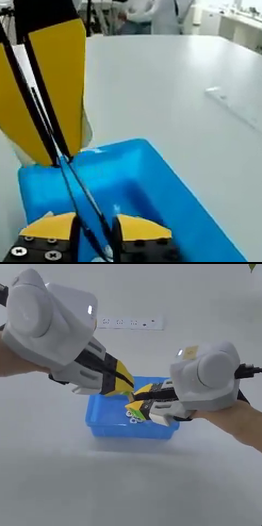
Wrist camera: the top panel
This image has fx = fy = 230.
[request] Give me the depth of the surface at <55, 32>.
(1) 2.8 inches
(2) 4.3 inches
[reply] 1
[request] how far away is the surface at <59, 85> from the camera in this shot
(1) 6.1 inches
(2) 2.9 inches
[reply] 2
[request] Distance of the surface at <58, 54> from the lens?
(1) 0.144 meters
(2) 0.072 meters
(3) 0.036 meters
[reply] 2
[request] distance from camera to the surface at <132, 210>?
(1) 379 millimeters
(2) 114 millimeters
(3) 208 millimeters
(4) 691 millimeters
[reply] 3
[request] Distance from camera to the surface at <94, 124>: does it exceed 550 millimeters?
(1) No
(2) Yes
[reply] 1
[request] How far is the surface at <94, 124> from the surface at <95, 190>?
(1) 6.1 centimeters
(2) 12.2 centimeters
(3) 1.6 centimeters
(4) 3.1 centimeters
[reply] 2
